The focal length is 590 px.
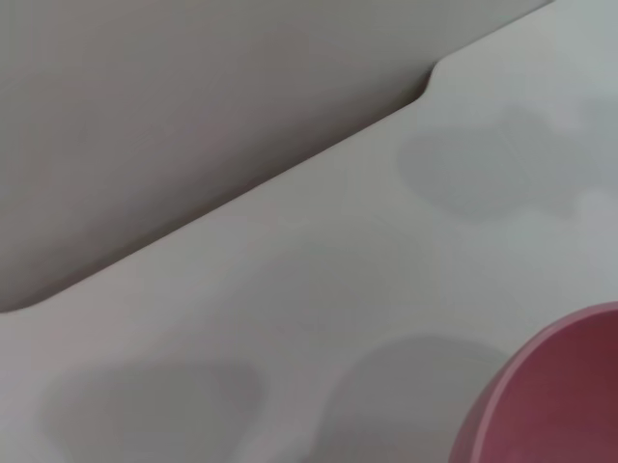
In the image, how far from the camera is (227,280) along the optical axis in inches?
13.29

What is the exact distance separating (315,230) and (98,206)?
5.01 inches

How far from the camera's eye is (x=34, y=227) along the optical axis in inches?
12.38

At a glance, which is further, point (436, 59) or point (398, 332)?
point (436, 59)

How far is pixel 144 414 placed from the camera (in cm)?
28.8

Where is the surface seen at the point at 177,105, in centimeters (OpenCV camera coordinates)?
(-6.8, -7.0, 32.1)

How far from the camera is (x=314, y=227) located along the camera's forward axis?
36.5 cm

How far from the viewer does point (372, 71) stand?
0.426m

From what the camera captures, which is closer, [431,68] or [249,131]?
[249,131]

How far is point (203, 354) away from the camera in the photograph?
0.309m

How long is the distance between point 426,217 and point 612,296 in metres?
0.117

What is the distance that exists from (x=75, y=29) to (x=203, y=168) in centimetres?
13.3

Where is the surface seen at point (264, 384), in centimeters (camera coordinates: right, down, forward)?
(-2.0, 7.7, 30.1)

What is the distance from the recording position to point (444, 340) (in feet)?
1.061

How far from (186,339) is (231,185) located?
0.422ft

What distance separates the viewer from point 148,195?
0.356 meters

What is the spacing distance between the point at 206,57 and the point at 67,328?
16.1 cm

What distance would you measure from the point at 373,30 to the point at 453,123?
0.304ft

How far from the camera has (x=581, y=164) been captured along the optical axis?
1.364 feet

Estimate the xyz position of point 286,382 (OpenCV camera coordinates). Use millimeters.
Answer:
(-8, 76, 303)

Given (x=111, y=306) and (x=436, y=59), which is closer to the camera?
(x=111, y=306)
